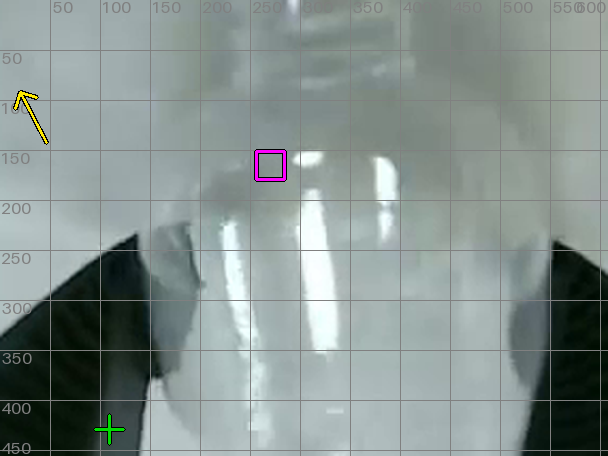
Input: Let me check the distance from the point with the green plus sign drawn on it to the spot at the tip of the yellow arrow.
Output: 46 mm
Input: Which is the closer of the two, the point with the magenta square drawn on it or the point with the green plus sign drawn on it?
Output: The point with the green plus sign drawn on it
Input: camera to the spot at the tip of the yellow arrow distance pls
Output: 122 mm
